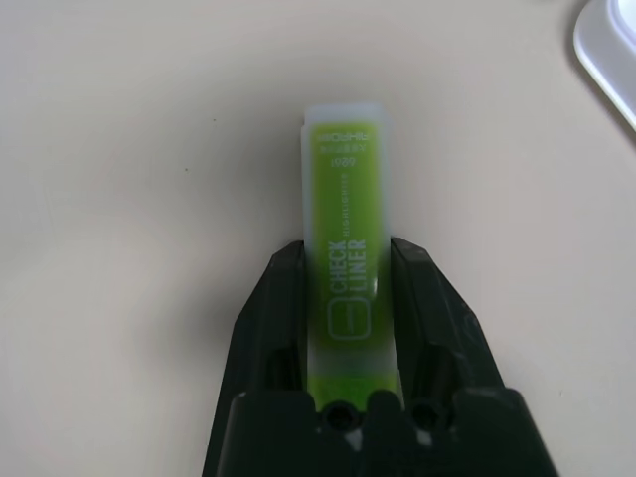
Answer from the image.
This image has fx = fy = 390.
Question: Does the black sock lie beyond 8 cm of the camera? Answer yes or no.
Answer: I don't see a black sock.

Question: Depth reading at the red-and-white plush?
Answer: I don't see a red-and-white plush.

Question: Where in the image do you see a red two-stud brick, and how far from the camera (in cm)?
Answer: I can't answer that: there isn't a red two-stud brick in the photo.

